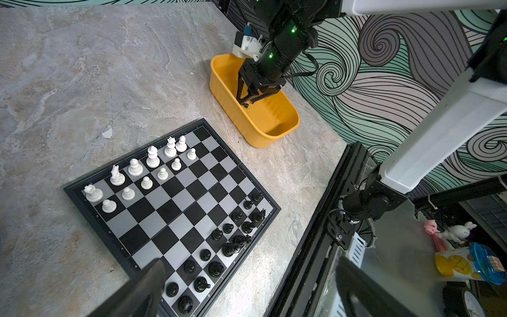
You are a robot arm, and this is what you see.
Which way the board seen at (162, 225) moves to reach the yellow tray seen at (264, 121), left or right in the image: right.
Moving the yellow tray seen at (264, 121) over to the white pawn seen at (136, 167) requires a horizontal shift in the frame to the left.
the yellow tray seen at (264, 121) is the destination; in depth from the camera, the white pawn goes farther
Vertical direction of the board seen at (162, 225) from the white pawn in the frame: down
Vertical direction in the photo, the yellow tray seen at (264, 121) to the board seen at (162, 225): down.
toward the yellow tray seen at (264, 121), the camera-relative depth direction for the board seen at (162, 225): farther
